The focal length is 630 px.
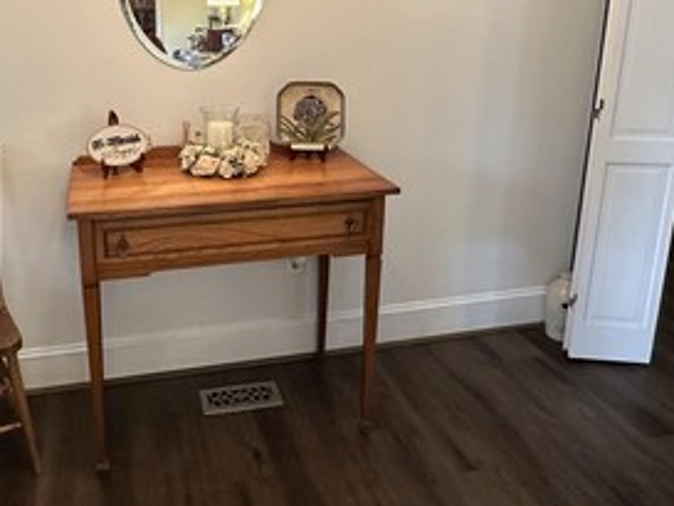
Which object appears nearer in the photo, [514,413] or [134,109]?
[134,109]

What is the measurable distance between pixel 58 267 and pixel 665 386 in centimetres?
244

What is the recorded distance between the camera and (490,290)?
3102 mm

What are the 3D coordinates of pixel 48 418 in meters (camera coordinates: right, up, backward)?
(-1.08, -0.59, -2.34)

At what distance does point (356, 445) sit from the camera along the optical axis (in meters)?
2.40

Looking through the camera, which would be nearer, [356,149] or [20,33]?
[20,33]

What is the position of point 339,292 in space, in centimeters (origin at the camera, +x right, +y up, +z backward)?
(-2, -14, -279)

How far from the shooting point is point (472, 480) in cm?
232

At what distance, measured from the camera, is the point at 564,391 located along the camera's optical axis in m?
2.81

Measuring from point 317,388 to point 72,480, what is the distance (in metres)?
0.96

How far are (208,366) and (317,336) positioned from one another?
18.5 inches

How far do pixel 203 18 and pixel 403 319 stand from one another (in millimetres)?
1578

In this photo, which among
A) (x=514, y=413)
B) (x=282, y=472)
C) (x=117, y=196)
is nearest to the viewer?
(x=117, y=196)

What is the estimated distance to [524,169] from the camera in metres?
2.92

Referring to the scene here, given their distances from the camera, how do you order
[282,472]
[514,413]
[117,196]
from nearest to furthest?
1. [117,196]
2. [282,472]
3. [514,413]

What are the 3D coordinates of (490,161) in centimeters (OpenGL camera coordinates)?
(63, 42, -284)

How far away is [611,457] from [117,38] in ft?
7.33

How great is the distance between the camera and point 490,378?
9.29 ft

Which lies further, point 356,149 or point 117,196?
point 356,149

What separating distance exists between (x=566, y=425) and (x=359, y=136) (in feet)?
4.25

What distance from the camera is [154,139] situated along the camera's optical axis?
89.3 inches

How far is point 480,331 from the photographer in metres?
3.14

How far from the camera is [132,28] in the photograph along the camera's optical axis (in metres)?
2.07
